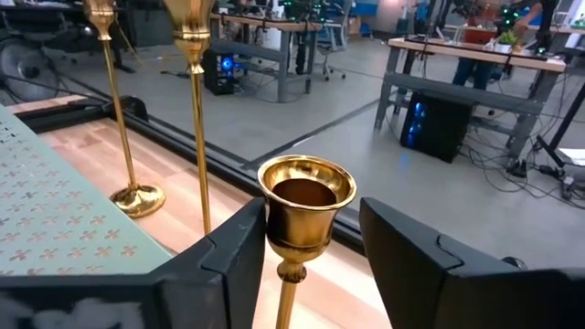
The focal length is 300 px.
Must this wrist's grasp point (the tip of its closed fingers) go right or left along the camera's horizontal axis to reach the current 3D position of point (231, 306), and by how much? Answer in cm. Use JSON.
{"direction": "left", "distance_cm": 2.3}

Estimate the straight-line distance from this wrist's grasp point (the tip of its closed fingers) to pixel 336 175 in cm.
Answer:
1.6

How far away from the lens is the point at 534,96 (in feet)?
7.178

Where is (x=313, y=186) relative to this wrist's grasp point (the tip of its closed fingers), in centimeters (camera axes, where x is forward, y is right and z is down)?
(0.5, -0.2, -1.0)

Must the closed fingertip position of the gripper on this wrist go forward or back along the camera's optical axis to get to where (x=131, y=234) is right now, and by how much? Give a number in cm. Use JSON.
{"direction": "forward", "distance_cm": 3.9}

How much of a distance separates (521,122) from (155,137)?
2.766m

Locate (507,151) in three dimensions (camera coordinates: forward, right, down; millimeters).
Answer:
(2532, 1861, -106)

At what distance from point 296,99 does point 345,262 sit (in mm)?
3387

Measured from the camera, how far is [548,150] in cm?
239.3

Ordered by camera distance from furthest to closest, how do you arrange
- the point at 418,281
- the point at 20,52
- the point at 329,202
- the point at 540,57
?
the point at 20,52 → the point at 540,57 → the point at 329,202 → the point at 418,281

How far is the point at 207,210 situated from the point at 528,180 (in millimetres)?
2757

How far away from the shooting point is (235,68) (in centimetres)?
380.8

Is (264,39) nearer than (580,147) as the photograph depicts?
No

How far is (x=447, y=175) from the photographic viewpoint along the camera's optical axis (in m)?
2.253

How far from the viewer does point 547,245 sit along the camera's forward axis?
65.16 inches

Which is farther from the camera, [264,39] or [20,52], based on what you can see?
[264,39]

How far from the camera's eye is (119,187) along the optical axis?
403mm

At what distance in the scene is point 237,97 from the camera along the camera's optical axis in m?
3.492

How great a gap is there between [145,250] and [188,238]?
20.3 centimetres

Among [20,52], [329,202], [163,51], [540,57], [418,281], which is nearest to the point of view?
[418,281]

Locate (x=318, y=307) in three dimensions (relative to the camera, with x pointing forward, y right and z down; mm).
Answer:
(271, 25, 131)

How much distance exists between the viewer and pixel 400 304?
0.253ft

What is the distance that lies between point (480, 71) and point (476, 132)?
578mm

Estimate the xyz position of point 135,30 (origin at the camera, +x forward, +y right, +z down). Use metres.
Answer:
(4.716, -2.488, -2.127)

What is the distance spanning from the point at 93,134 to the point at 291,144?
2011 millimetres

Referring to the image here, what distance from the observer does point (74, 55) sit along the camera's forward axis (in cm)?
454.8

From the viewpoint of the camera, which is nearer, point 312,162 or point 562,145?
point 312,162
